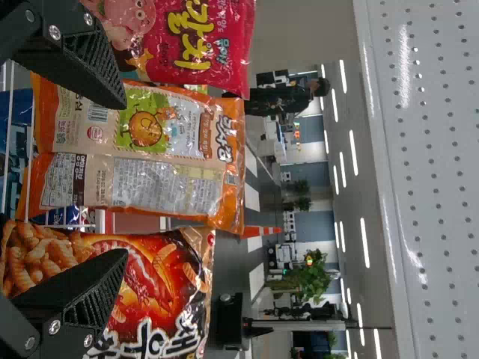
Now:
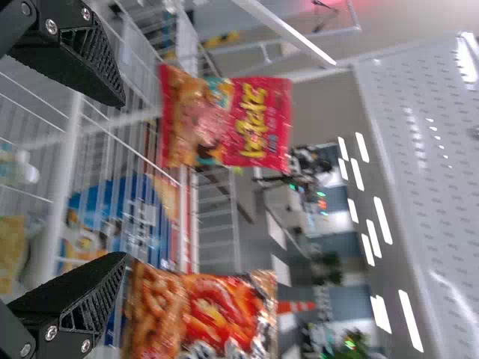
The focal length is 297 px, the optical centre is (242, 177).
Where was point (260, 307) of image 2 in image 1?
[191, 275]
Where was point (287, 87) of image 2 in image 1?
out of view
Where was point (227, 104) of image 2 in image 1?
out of view
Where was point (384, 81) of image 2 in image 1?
out of view
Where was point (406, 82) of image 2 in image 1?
out of view
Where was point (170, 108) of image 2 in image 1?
out of view
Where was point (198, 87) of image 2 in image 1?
out of view
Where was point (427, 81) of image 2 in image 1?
out of view
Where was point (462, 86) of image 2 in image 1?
out of view
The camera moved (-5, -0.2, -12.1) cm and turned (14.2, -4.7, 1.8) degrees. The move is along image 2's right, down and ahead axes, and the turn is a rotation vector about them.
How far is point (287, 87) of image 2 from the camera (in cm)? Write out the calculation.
Same point in image 1: out of view, so can't triangulate
Depth by eye ≈ 53.8 cm
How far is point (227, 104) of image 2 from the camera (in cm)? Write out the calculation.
Same point in image 1: out of view, so can't triangulate
Depth by eye ≈ 49.3 cm
